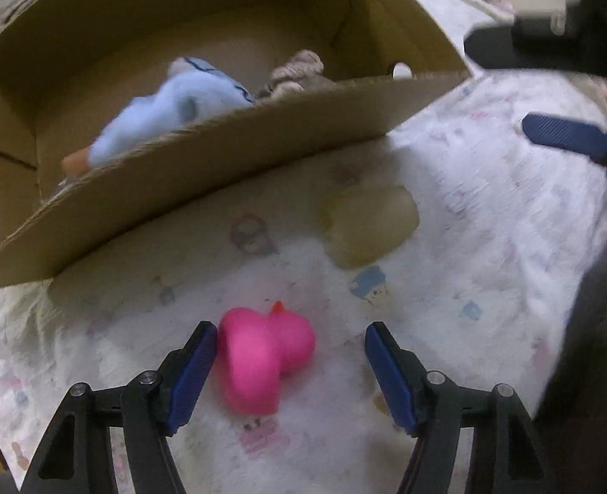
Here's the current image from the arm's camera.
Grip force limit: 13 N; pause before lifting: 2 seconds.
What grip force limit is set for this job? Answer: The grip force limit is set to 13 N.
What's the distance from my viewpoint to the cardboard box at 210,171 in cm? Digits only. Answer: 11
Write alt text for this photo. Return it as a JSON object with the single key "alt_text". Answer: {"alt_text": "A black gripper with blue pads around a pink duck-shaped toy on a printed cloth, with an open cardboard box behind."}
Guess how far point 304,371 is from the lens. Answer in cm. Digits only. Answer: 12
Assess if point 416,155 is at a larger distance from the camera than the printed bedsheet at 465,264. True or false? Answer: true
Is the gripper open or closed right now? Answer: It's open.
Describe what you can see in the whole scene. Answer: A black gripper with blue pads reaches over a pale cloth printed with small, faded pictures, and a bright pink toy shaped like a duck sits between its jaws. Behind it is an open cardboard box holding a light blue soft item and a few other things, with a pale yellowish object lying on the cloth nearby. Part of another dark gripper-like tool with a blue pad shows at the upper right, above a dark area along the right edge.
